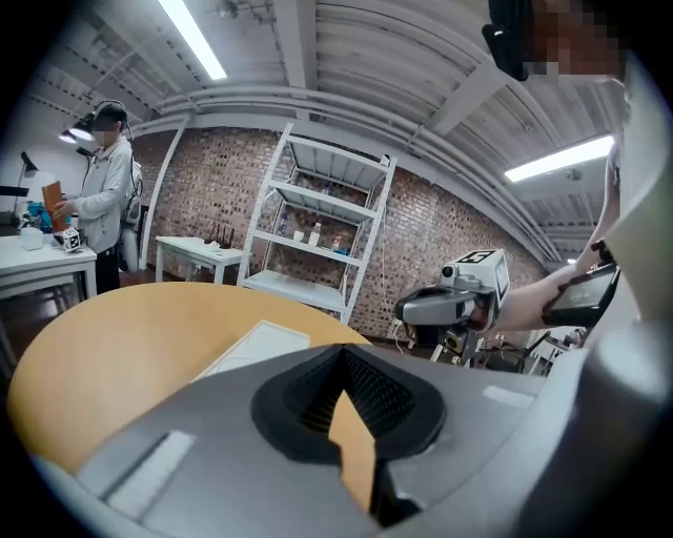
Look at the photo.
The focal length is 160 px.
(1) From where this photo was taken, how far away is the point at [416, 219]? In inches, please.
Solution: 64.5 inches.
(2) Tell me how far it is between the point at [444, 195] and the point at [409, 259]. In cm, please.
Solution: 93.3 centimetres.
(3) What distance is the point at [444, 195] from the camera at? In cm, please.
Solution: 164.6 centimetres.
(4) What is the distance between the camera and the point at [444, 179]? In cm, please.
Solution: 159.0 centimetres.
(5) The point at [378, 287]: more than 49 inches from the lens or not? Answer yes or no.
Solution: Yes.
